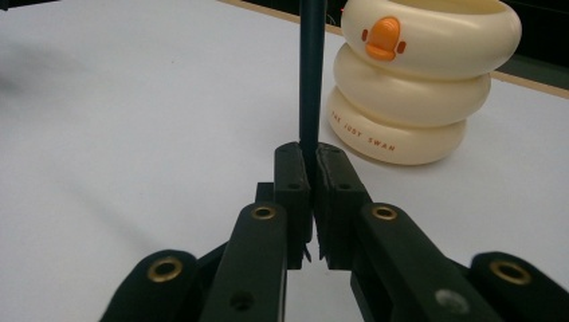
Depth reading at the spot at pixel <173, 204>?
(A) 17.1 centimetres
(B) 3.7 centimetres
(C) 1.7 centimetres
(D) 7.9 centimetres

A

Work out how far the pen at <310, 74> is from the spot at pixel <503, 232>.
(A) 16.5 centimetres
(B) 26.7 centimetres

A

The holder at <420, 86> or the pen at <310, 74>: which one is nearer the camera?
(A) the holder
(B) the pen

B

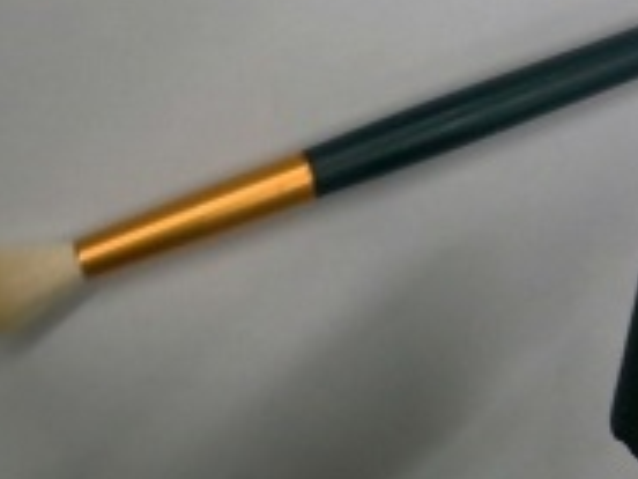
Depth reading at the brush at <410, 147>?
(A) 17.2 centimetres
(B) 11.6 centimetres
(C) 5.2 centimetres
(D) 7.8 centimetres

B

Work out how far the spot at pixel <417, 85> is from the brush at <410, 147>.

1.1 centimetres

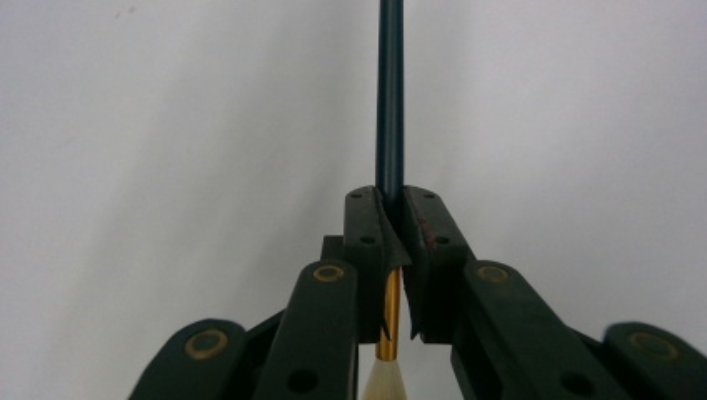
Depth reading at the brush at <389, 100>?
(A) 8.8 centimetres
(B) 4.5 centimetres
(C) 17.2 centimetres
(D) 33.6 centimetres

A

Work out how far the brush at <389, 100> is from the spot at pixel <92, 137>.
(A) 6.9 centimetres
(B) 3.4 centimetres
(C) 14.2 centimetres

C

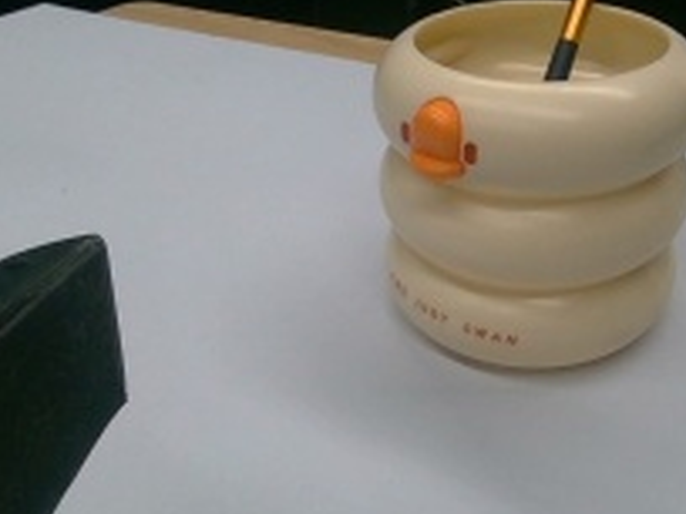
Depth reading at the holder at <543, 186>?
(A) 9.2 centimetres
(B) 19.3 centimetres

B

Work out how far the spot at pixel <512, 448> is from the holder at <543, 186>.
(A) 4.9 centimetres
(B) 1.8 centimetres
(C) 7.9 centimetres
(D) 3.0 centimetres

C

